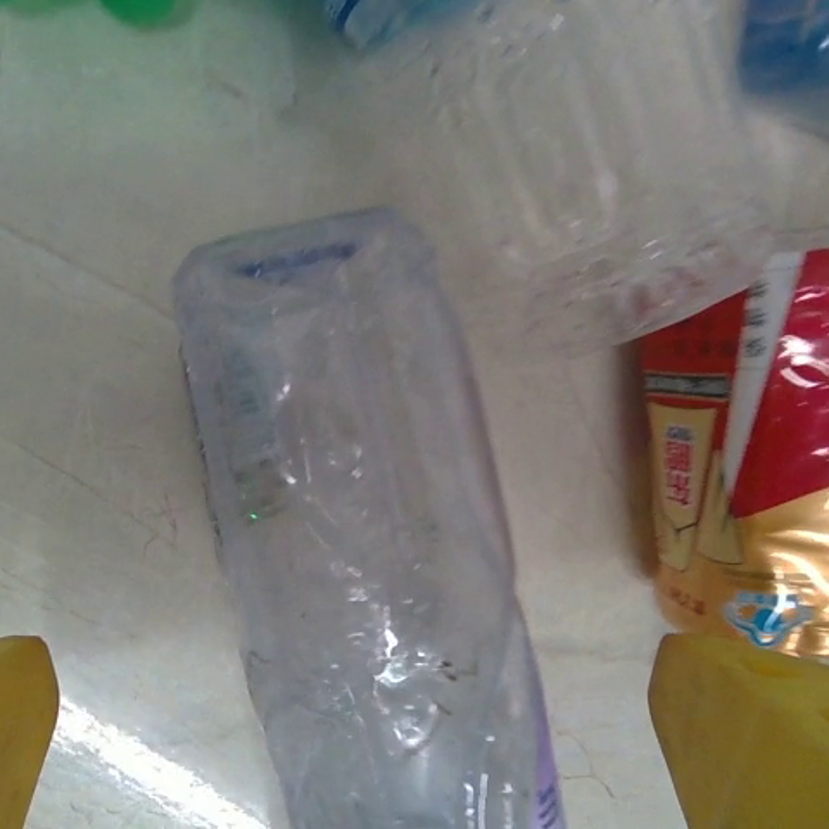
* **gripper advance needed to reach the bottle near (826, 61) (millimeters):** 121
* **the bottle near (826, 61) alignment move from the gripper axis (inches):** right 4.7; up 3.1
